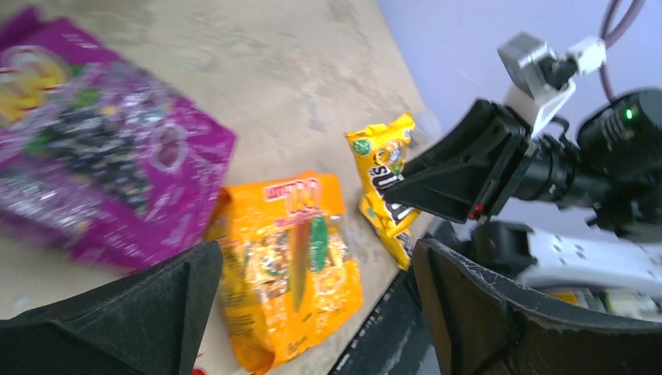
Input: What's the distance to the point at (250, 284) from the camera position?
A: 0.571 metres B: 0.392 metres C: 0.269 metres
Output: C
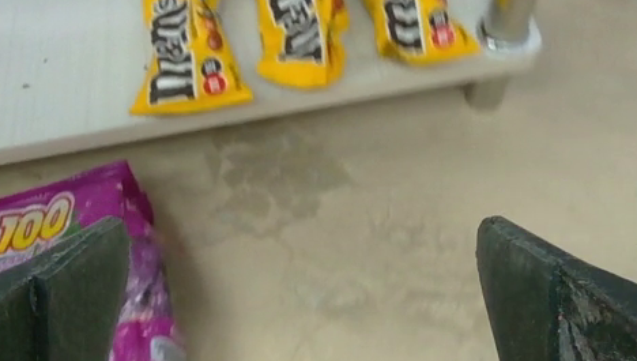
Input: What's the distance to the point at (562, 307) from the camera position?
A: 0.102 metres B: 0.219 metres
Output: A
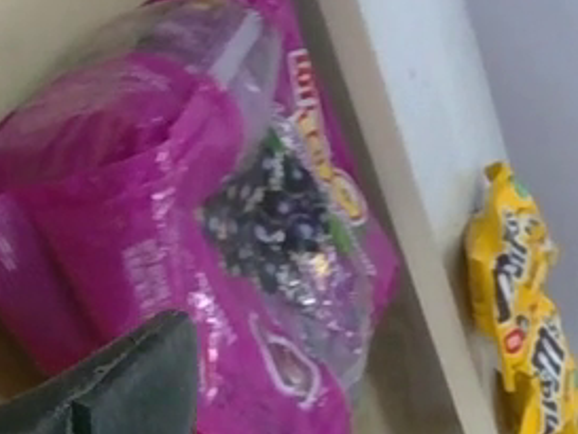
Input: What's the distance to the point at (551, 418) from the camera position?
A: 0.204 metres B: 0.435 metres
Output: B
